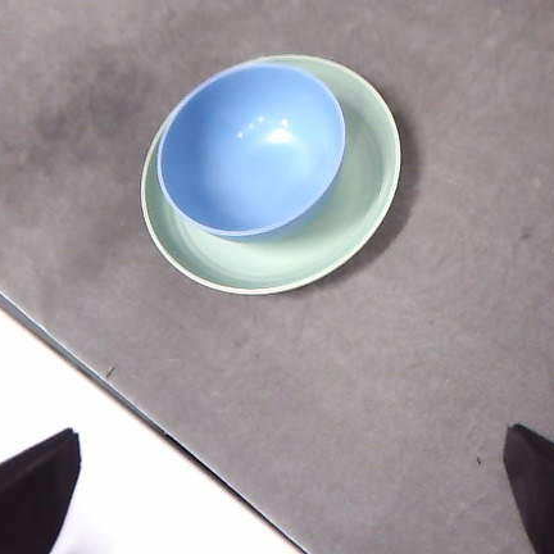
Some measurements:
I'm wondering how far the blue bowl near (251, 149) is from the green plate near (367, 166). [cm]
approx. 9.1 centimeters
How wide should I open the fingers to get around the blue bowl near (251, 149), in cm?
approx. 12.1 centimeters
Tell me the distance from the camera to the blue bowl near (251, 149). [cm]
approx. 45.0 centimeters
